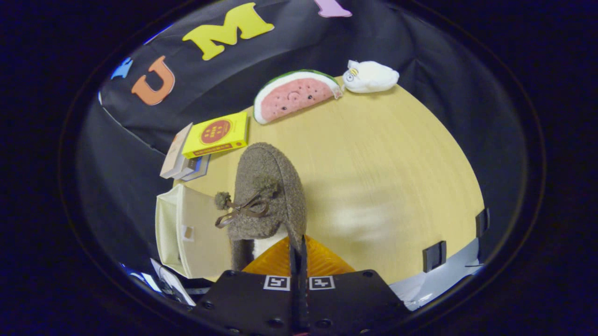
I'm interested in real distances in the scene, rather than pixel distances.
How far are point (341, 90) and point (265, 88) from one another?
25.4cm

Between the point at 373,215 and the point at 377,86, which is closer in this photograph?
the point at 373,215

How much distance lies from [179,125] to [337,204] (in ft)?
3.312

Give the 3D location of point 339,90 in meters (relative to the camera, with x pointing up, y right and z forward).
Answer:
(0.307, 0.119, 0.422)

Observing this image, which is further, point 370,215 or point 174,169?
point 174,169

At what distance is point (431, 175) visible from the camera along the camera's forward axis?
25.6cm

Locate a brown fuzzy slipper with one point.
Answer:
(266, 191)

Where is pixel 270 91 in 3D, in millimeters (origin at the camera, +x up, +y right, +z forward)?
(282, -101, 396)

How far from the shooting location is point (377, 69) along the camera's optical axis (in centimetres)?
32.4

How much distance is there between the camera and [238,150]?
485mm

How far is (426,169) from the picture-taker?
268 mm

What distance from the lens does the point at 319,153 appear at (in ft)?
1.247

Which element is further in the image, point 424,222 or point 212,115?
point 212,115

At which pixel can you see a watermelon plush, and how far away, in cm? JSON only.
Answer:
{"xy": [296, 96], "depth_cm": 41.0}

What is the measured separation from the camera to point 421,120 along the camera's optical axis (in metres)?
0.326

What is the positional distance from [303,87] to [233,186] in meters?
0.408

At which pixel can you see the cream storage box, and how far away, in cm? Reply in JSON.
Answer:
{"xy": [186, 233], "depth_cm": 22.3}

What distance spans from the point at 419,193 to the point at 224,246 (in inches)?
19.59

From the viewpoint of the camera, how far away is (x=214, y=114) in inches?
27.16

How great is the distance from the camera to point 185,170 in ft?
1.508

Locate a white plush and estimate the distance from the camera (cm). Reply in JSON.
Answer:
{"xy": [370, 76], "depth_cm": 34.2}

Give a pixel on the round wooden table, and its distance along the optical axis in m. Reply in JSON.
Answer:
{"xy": [397, 154], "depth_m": 0.311}
